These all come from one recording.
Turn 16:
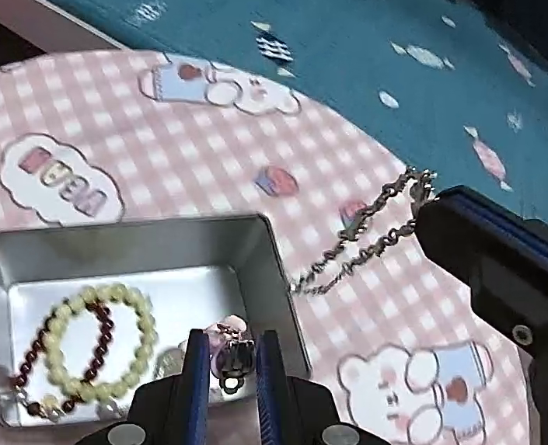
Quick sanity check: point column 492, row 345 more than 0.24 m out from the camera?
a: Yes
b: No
a
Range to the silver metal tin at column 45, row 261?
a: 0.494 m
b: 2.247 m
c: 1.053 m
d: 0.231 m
d
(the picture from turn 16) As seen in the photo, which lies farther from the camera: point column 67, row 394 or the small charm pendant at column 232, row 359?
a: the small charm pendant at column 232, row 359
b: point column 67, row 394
b
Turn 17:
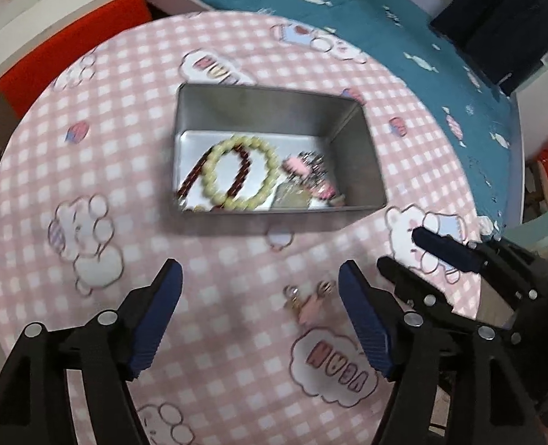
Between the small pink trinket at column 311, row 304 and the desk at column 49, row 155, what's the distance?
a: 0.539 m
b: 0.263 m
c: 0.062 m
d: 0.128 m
b
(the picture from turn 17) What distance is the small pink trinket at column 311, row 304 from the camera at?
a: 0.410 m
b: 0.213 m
b
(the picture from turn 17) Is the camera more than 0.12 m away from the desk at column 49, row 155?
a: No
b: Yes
b
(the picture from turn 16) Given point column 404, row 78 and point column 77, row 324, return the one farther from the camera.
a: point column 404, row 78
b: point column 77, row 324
a
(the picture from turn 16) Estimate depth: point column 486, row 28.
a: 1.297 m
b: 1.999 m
a
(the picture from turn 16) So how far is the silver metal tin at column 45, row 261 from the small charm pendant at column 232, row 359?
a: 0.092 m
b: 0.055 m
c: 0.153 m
c
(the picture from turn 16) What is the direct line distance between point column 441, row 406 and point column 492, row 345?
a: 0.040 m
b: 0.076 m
b
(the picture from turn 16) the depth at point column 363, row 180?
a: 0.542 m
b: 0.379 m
b
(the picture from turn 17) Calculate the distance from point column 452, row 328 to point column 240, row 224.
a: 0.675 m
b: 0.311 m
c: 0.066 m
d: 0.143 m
d
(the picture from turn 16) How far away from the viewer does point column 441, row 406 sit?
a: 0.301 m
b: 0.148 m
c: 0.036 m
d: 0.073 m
a
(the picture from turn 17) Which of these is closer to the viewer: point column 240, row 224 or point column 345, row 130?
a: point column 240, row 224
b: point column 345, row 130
a
